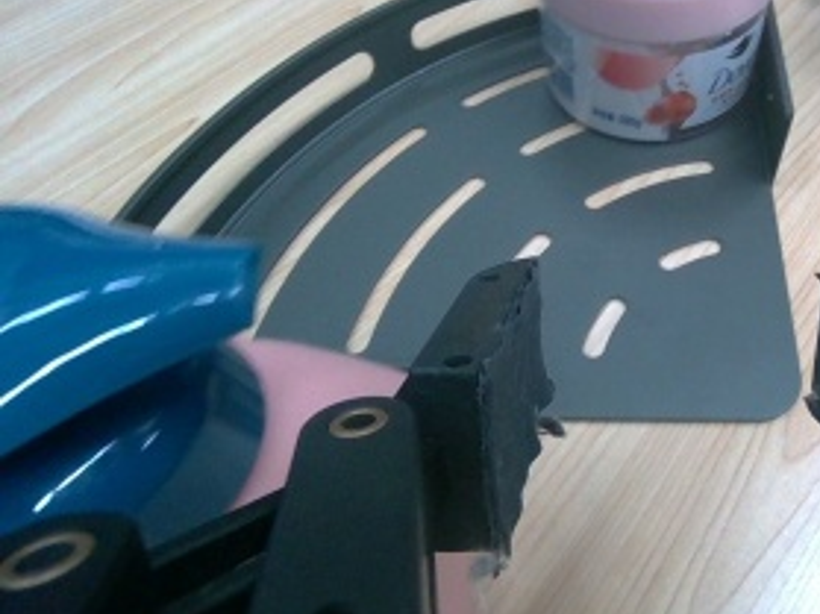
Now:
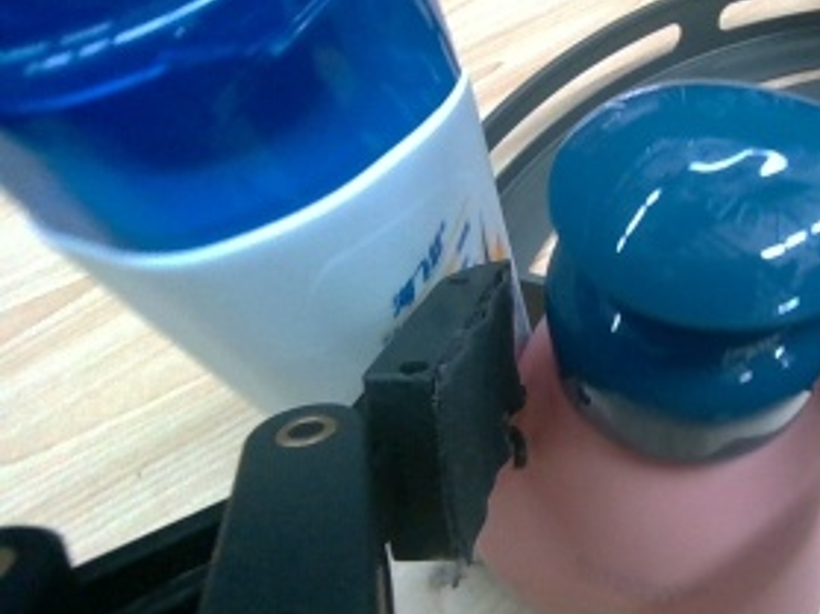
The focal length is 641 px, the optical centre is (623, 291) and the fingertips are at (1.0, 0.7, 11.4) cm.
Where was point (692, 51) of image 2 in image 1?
[394, 75]
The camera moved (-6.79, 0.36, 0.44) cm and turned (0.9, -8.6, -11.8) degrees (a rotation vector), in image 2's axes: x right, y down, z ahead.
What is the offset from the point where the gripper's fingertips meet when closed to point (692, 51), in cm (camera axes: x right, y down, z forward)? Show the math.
Match in image 1: (394, 75)
Lens distortion: small
With the camera's turn undone = (394, 75) rotated by (-0.9, 8.6, 11.8) degrees = (543, 63)
Parallax in x = 543 - 692 = -149 px
Pixels from centre = 543 - 623 = -80 px
Depth = (focal length * move right - pixels from centre * move ahead) / parallax = (641 * (-6.79) - (-80) * 0.44) / (-149) = (-4352.39 - (-35.2)) / (-149) = -4317.19 / (-149) = 29.0 cm
Right of the camera = (x - centre x) * depth / focal length = (692 - 623) * 29.0 / 641 = 3.1 cm
Down from the camera = (y - centre y) * depth / focal length = (51 - 291) * 29.0 / 641 = -10.9 cm
From the fingertips = (right, down, depth) - fingertips = (3.1, -10.9, 29.0) - (1.0, 0.7, 11.4) = (2.1, -11.6, 17.6) cm
Is that point where the fingertips would close? no
